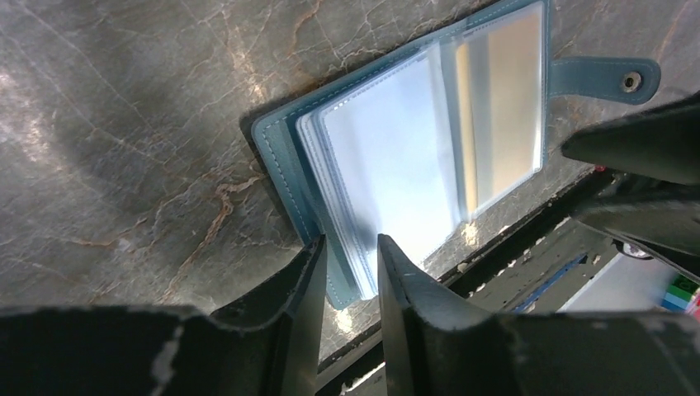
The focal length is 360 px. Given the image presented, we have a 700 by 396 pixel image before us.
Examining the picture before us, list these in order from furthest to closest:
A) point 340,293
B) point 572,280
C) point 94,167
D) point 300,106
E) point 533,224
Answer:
point 572,280 > point 533,224 > point 340,293 > point 300,106 > point 94,167

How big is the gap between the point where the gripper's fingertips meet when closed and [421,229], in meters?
0.040

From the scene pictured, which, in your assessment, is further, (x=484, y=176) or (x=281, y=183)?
(x=484, y=176)

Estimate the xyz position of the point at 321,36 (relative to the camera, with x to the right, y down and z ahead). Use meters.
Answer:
(-0.012, -0.056, 0.121)

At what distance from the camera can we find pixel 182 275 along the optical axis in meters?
0.126

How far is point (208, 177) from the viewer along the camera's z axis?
11.8 centimetres

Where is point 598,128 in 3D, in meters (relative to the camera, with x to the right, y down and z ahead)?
(0.101, -0.030, 0.148)

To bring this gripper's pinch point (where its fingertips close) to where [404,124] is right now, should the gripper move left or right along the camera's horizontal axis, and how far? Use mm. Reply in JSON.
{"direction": "right", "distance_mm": 21}

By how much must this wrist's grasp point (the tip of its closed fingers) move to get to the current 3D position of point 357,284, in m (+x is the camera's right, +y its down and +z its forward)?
(0.003, 0.019, 0.009)

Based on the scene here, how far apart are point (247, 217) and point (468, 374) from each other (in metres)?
0.105

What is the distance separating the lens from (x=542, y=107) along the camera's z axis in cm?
19.0

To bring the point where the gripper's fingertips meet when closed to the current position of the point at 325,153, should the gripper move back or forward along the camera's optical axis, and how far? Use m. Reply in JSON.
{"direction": "back", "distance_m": 0.024}

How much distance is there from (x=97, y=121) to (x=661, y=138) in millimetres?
199

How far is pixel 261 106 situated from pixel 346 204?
4.8 centimetres

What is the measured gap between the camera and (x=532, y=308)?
30.1 centimetres

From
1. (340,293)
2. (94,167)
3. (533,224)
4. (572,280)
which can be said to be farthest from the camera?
(572,280)

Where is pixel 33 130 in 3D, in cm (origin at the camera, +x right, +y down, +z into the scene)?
(-8.2, -1.8, 9.0)

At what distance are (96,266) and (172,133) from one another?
4.8 cm

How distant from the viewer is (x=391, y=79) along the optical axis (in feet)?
0.430

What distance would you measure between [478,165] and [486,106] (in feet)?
0.097

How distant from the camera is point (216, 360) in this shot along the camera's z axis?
0.040m

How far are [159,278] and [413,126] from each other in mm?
110

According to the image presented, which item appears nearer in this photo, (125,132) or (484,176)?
(125,132)

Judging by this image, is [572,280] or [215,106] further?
[572,280]

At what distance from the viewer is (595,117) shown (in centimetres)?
24.9

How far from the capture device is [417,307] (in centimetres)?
7.6

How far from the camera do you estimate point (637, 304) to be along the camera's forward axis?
1.763 feet
